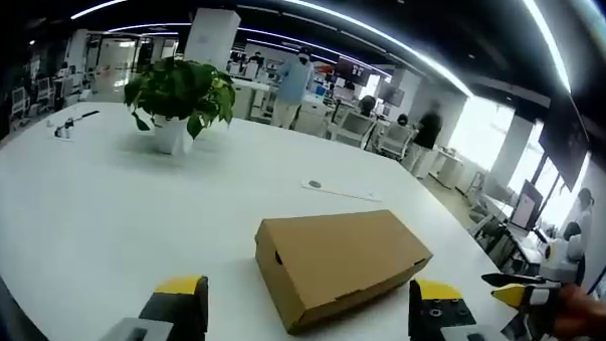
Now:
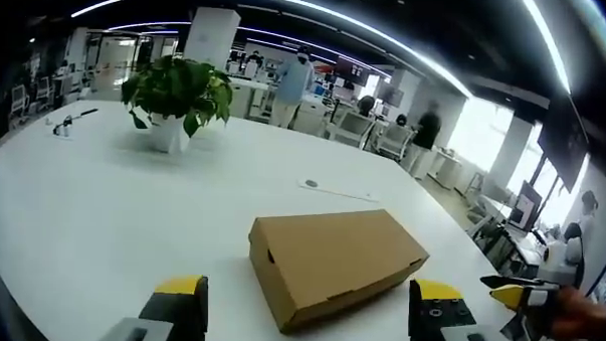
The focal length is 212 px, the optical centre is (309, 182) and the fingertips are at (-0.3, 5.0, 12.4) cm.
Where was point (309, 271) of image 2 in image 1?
[316, 272]
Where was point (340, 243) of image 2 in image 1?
[345, 244]
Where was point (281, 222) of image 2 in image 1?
[287, 224]
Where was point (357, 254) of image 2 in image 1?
[362, 255]
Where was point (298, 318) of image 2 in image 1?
[307, 318]
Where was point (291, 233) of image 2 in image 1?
[298, 235]
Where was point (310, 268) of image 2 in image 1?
[317, 268]
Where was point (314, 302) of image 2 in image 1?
[322, 302]
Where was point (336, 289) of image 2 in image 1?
[343, 289]
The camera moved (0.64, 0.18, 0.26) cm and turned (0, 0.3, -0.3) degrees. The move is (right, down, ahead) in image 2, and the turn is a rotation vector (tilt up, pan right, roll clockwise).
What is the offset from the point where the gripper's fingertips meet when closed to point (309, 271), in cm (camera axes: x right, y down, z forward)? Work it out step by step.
Same point in image 1: (316, 272)
Lens distortion: small
Corrected for the turn = (316, 272) rotated by (0, -0.3, 0.3) degrees = (314, 272)
Parallax in x = 314 - 309 = 5 px, too small to triangulate
Depth ≈ 24.6 cm
Right of the camera ≈ 0.0 cm
Down from the camera ≈ 11.0 cm
Offset = (right, down, depth) - fingertips = (0.0, 11.0, 24.6) - (-0.3, 5.0, 12.4) = (0.3, 6.0, 12.2) cm
Would the fingertips close on that exact spot? no
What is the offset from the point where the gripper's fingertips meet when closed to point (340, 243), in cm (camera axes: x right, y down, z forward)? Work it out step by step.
Same point in image 1: (345, 244)
Lens distortion: small
Corrected for the turn = (345, 244) rotated by (0, -0.3, 0.3) degrees = (344, 244)
Parallax in x = 344 - 340 = 4 px, too small to triangulate
Depth ≈ 31.1 cm
Right of the camera ≈ 4.7 cm
Down from the camera ≈ 9.3 cm
Offset = (right, down, depth) - fingertips = (4.7, 9.3, 31.1) - (-0.3, 5.0, 12.4) = (5.0, 4.3, 18.7) cm
Would the fingertips close on that exact spot? no
